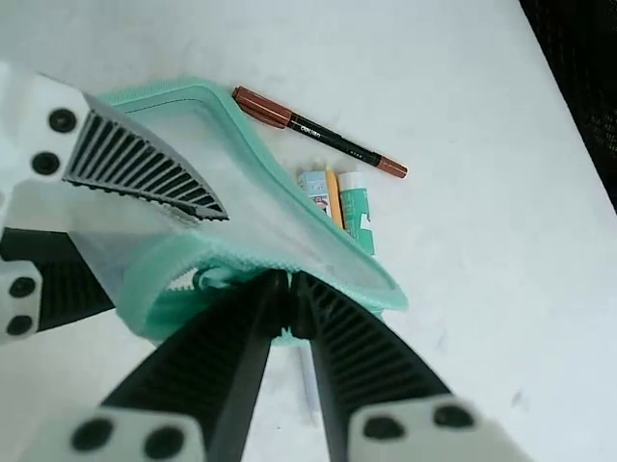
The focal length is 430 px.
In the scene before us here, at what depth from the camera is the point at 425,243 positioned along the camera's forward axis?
325 millimetres

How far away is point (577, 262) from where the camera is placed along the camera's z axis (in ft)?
1.222

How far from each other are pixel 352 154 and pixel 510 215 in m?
0.154

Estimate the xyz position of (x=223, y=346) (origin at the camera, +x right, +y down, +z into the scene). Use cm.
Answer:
(-2.2, 2.6, 10.0)

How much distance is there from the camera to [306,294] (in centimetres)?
12.2

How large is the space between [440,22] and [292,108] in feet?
0.491

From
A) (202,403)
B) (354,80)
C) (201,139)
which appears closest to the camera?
(202,403)

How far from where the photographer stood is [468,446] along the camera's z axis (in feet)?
0.244

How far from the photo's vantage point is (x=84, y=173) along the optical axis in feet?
0.362

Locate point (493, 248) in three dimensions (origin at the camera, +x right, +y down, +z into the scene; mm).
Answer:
(138, 14, 345)

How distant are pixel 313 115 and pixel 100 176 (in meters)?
0.206

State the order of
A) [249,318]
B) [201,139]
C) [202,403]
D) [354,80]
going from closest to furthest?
[202,403]
[249,318]
[201,139]
[354,80]

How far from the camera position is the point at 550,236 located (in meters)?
0.365

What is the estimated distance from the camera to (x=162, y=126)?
0.810 ft

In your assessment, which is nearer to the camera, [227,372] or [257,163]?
[227,372]

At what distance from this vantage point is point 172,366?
92 millimetres

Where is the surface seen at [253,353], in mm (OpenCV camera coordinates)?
(-16, 30, 105)

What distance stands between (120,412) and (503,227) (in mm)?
331

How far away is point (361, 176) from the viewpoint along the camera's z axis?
0.909 feet

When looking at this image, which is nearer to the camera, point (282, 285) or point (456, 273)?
point (282, 285)

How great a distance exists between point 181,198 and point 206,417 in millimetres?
76

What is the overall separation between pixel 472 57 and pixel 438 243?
15.8 centimetres

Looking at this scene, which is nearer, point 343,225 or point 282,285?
point 282,285
